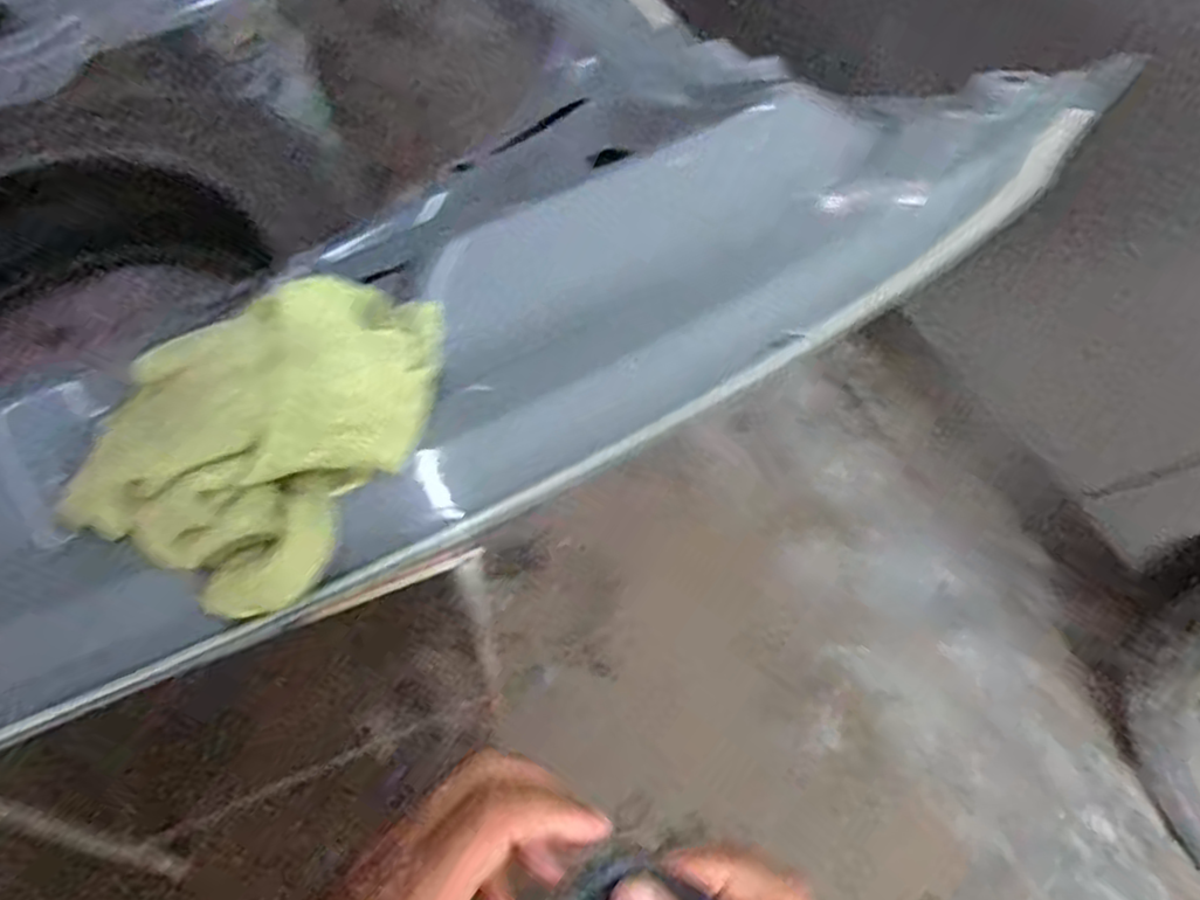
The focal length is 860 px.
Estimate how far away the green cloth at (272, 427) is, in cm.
31.9
